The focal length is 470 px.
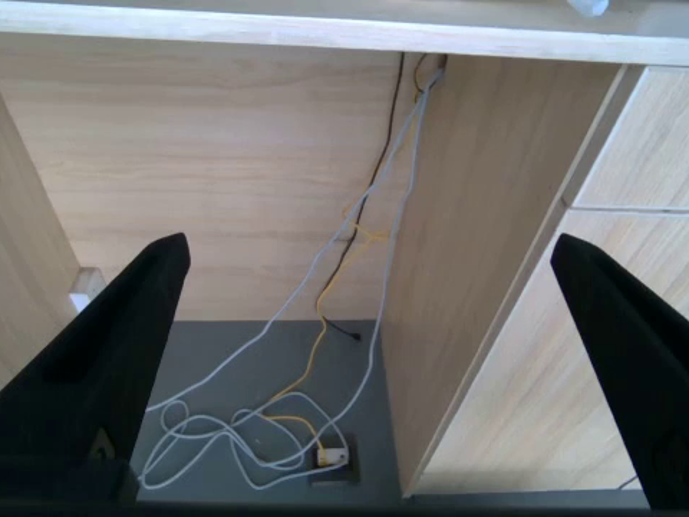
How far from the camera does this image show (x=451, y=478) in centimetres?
88.0

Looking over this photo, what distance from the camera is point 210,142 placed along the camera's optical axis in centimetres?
91.9

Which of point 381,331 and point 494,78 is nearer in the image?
point 494,78

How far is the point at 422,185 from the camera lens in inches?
34.73

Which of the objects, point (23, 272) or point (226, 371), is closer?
point (23, 272)

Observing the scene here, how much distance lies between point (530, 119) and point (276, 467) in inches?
35.03

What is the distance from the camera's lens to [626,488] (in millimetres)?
930

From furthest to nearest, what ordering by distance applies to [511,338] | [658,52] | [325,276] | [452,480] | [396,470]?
[325,276] > [396,470] > [452,480] > [511,338] > [658,52]

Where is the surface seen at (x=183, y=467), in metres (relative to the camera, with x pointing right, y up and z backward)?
(-0.352, -0.460, -1.050)

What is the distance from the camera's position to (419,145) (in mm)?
889

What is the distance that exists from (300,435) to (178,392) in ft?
1.03

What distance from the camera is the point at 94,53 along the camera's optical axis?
79.6 cm

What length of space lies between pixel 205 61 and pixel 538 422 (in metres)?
0.78

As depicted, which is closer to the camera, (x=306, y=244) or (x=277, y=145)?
(x=277, y=145)

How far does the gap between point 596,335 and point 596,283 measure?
0.01m

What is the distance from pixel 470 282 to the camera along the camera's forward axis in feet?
2.09

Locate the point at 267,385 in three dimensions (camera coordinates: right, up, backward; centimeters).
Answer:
(-18.4, -31.3, -117.3)

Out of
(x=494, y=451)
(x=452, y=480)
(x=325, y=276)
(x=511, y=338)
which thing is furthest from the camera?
(x=325, y=276)

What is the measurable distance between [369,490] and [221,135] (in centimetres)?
79.5

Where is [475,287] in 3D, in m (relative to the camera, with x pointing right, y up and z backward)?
(0.170, -0.039, -0.620)

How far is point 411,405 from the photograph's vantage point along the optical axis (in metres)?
0.95

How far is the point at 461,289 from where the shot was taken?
67.1cm

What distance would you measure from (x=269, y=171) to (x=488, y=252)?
0.53 meters
